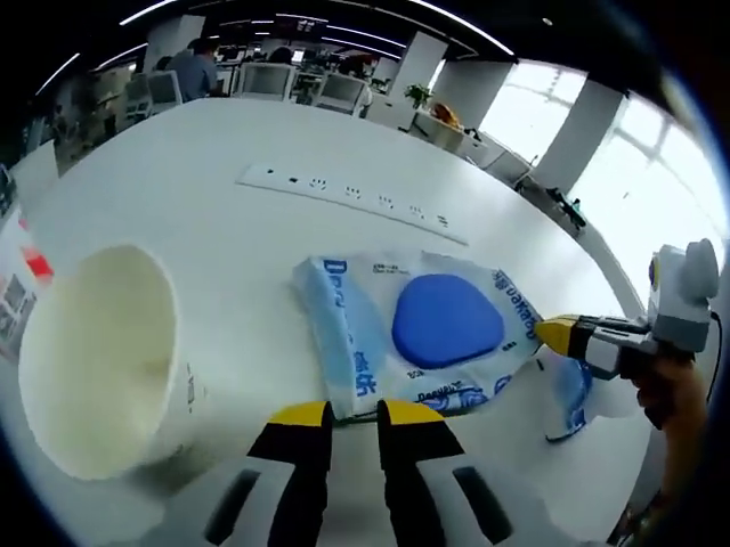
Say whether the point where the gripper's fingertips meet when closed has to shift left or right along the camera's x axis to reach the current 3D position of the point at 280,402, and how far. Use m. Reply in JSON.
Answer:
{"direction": "left", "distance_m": 0.055}

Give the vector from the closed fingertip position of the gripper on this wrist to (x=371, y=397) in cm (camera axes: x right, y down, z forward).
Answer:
(0.8, 2.1, 2.4)

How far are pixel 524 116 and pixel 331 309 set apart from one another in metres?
4.444

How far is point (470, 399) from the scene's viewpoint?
16.9cm

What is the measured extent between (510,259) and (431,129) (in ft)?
10.504

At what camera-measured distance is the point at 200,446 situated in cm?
10.8

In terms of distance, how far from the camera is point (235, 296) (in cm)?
18.7

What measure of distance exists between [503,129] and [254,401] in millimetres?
4681

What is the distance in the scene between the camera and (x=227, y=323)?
171mm

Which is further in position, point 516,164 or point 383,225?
point 516,164

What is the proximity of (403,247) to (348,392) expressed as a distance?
0.675 feet

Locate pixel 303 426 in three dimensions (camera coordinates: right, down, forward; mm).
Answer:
(-22, 51, 78)

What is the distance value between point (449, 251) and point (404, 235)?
0.075m

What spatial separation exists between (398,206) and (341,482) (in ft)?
1.211

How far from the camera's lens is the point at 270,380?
0.157 metres

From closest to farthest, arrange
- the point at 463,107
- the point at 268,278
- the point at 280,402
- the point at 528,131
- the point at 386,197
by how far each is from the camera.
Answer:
the point at 280,402 → the point at 268,278 → the point at 386,197 → the point at 528,131 → the point at 463,107

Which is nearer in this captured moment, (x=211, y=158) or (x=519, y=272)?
(x=211, y=158)

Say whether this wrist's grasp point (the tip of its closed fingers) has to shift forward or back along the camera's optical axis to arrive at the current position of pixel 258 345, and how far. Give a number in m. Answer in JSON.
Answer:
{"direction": "forward", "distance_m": 0.045}

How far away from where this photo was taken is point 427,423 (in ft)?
0.270

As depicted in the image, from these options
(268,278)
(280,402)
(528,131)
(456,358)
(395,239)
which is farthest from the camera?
(528,131)

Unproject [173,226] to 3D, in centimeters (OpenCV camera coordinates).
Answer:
(-21.5, -7.2, 20.7)

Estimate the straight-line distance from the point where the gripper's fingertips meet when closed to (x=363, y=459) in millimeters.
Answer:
73

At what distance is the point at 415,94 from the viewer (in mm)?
2679

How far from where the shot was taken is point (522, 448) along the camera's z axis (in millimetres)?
173

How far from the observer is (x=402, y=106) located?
246.2 cm

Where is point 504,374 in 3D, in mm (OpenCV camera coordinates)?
(136, 81, 191)

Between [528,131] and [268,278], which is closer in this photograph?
[268,278]
